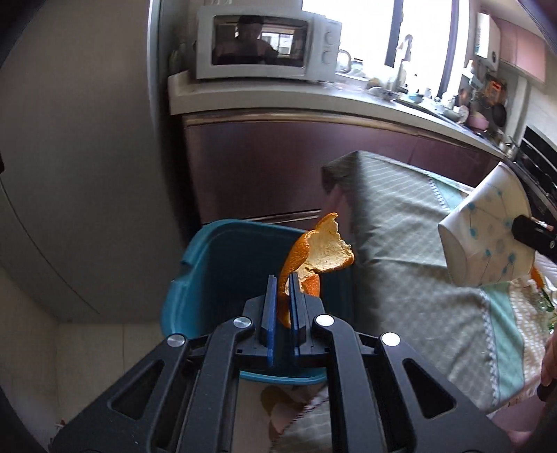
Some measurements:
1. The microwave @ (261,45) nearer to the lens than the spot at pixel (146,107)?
No.
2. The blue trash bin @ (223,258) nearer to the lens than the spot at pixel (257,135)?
Yes.
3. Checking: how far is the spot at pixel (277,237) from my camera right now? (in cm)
31.0 centimeters.
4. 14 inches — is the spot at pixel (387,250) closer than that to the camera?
Yes.
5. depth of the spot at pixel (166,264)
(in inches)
22.3 inches.
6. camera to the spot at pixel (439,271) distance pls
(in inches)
7.6 inches.
